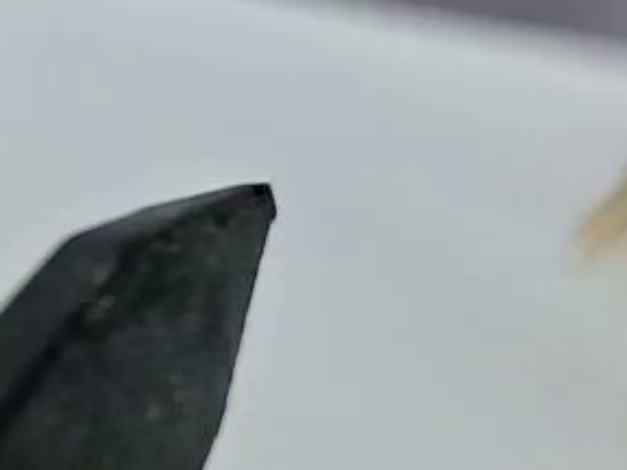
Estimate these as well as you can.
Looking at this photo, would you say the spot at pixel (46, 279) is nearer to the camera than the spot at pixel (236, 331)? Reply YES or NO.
YES

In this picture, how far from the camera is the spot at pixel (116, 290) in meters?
0.070 m

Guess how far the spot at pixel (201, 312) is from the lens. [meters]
0.085 m

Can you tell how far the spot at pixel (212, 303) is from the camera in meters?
0.088 m

